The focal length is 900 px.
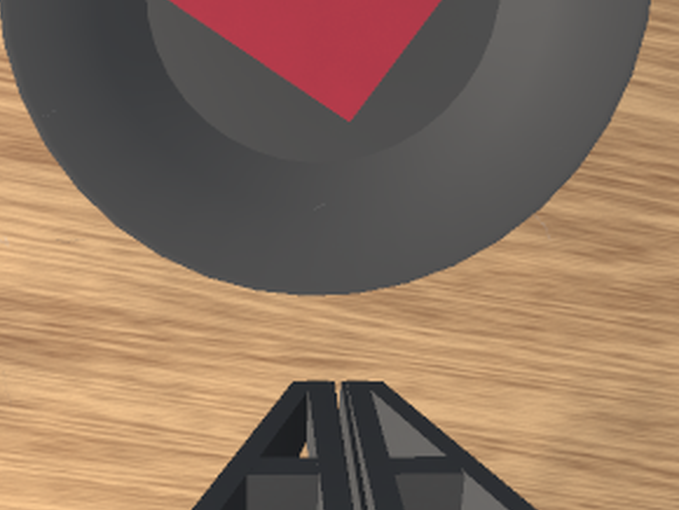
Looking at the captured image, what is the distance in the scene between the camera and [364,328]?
0.36m

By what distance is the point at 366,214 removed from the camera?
329 mm

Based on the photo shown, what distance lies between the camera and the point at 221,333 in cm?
35.6

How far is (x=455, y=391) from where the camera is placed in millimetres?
380
